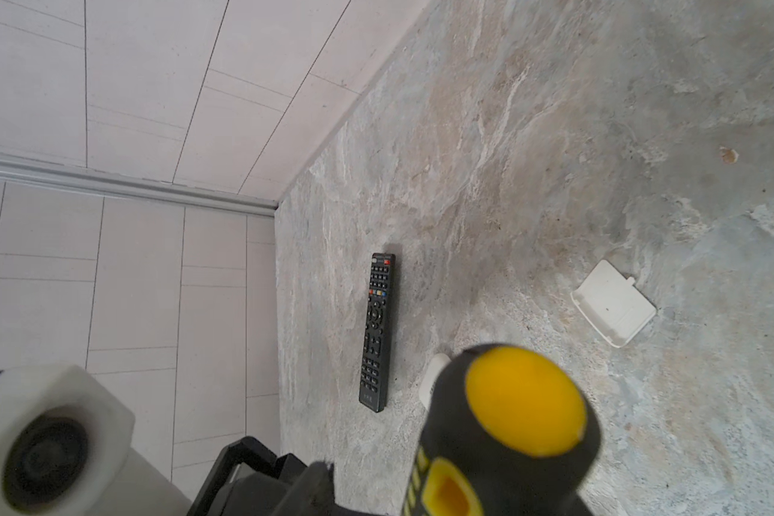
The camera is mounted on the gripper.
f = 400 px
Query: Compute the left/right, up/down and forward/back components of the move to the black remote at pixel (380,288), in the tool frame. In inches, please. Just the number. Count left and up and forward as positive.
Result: 1.8, -6.6, 14.1
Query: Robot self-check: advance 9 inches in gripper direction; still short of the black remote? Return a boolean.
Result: True
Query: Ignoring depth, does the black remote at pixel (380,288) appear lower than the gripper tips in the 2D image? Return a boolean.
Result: False
